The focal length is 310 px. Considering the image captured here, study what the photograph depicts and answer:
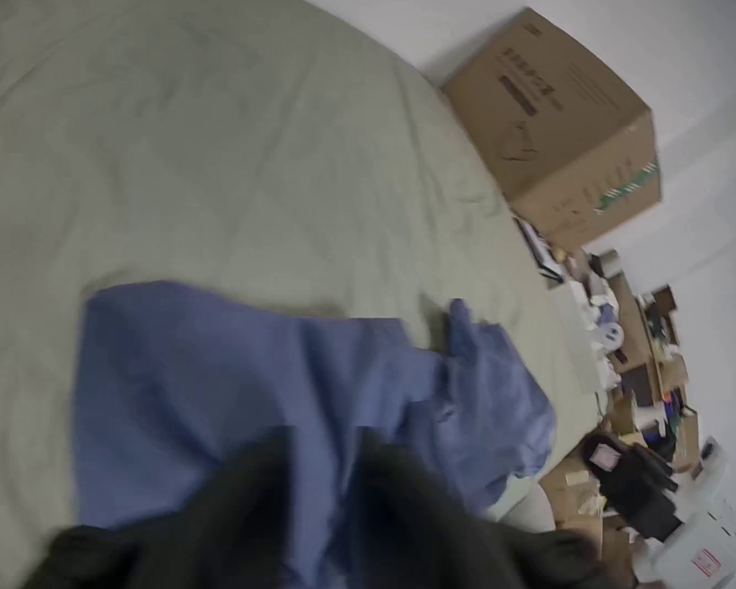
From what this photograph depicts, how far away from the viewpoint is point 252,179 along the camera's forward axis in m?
0.235

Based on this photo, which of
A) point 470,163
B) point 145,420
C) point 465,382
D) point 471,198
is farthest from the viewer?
point 470,163

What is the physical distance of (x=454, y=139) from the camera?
0.700 meters

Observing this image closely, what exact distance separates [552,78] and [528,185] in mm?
360

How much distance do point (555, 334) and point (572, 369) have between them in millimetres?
120

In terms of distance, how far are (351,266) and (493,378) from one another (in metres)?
0.175

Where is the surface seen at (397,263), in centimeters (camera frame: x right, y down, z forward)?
(3.0, -3.1, 31.5)

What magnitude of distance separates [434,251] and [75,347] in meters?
0.360

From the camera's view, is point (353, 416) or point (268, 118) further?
point (268, 118)

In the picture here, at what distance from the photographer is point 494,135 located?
0.836m

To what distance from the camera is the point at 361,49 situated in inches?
24.55

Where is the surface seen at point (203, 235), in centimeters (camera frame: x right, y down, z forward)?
(-11.0, -4.0, 18.9)

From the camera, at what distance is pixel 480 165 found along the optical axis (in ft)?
2.473

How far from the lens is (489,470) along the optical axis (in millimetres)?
230

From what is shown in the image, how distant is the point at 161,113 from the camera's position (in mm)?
198

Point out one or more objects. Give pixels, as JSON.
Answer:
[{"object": "shirt", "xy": [199, 375]}]

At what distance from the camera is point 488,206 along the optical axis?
61.9cm

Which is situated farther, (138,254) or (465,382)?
(465,382)
